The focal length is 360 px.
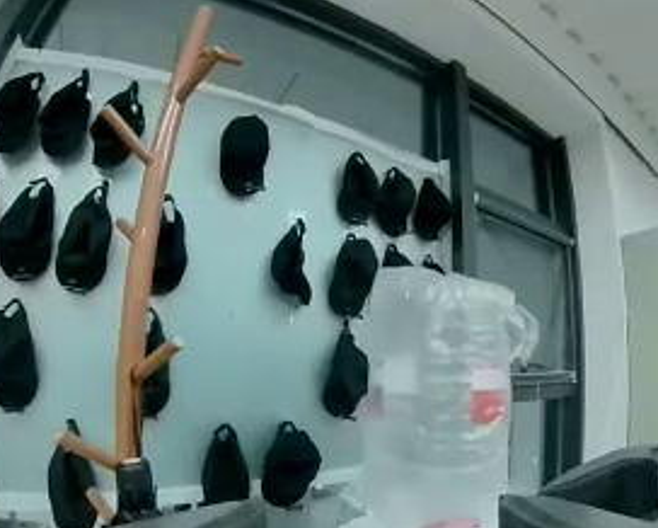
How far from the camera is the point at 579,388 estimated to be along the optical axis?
1577mm

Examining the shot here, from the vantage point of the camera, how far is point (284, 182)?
1.214 metres

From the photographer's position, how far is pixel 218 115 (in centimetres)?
116.8

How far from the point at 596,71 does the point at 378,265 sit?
6.274 ft

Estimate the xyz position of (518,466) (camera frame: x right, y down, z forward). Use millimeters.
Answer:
(978, 1051, 1553)

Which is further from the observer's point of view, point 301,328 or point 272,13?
point 272,13

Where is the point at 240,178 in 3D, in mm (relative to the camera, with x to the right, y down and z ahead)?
(-267, -261, 1118)

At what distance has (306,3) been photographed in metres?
1.389

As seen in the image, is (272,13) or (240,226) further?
(272,13)

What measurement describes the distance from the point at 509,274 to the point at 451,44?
1.125 metres

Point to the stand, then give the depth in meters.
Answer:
[141, 287], 0.448 meters

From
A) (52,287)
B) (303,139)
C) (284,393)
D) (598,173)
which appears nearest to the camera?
(52,287)

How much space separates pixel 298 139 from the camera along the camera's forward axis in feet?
4.171

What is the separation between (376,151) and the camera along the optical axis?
4.603 feet

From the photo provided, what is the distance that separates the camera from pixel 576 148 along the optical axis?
1.937 metres

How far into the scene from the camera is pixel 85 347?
2.857ft

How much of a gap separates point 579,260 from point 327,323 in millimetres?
1549

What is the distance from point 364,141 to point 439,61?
709 mm
